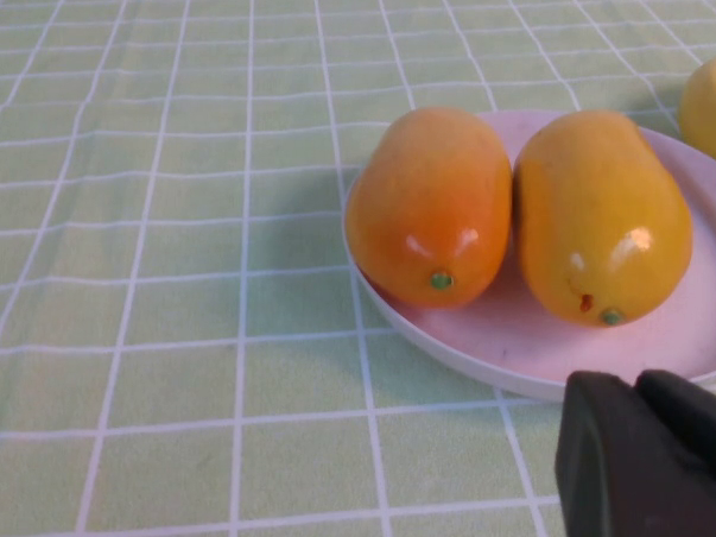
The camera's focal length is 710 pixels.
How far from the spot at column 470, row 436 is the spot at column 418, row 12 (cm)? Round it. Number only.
36
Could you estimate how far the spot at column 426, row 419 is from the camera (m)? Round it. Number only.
0.26
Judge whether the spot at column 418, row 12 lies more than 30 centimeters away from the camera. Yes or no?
yes
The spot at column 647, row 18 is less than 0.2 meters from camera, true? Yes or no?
no
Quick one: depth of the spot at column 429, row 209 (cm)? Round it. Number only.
26
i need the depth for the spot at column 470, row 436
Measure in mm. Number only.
254
